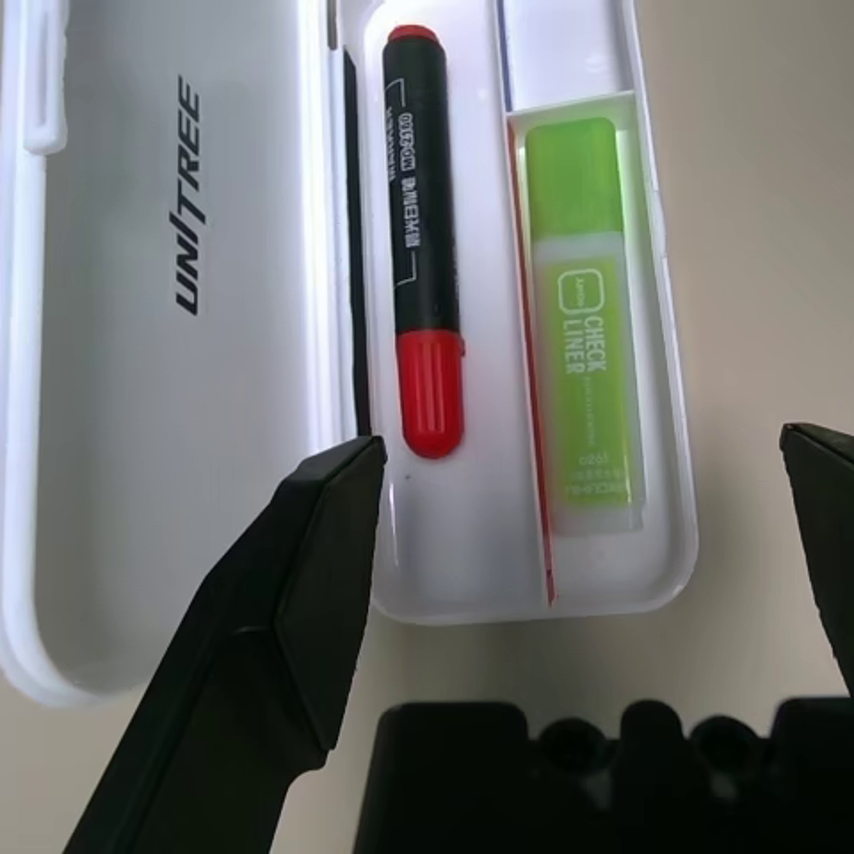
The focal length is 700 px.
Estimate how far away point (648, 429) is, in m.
0.181
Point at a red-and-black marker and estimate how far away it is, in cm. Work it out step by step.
Position in the image: (429, 342)
Endpoints: (392, 243), (454, 240)
Span in the image = √((454 − 392)² + (243 − 240)²) = 62 px
True span ≈ 1.7 cm
Distance from the camera = focal length × true span ÷ span in the image = 700 × 1.7 ÷ 62 = 19.2 cm
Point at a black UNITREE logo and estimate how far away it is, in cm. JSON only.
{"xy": [187, 217], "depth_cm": 14.8}
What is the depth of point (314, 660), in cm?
8.8
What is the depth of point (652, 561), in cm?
17.6
